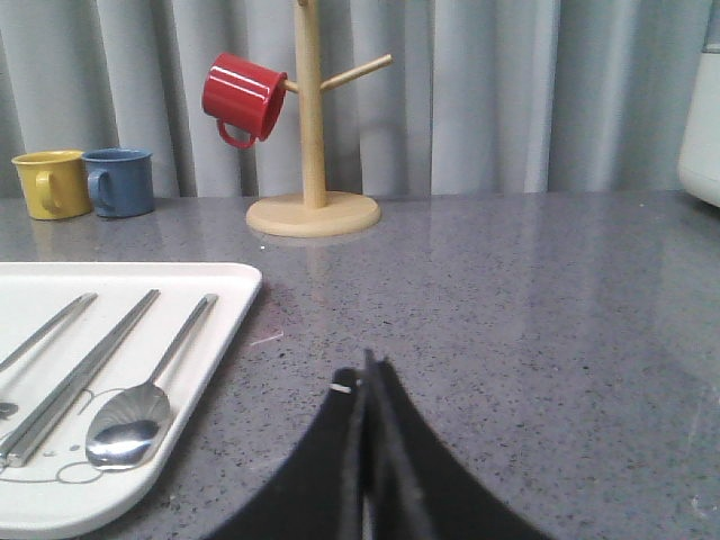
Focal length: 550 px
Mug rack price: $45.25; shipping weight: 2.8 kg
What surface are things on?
A dark, speckled countertop

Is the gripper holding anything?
No, the gripper doesn't appear to be holding anything.

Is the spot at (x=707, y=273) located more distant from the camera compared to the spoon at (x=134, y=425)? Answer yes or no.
Yes

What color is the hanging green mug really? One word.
Red

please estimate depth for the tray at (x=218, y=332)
About 14.4 inches

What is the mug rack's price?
The mug rack's price is $45.25.

